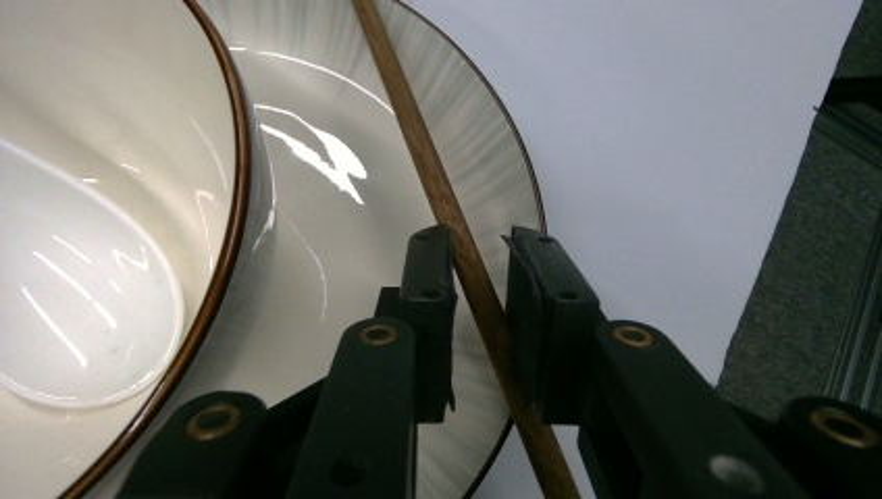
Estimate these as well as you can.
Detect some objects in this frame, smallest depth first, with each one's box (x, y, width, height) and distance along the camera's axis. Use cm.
1. white bowl: [0, 0, 273, 497]; 11.9 cm
2. white plate: [164, 0, 379, 497]; 13.7 cm

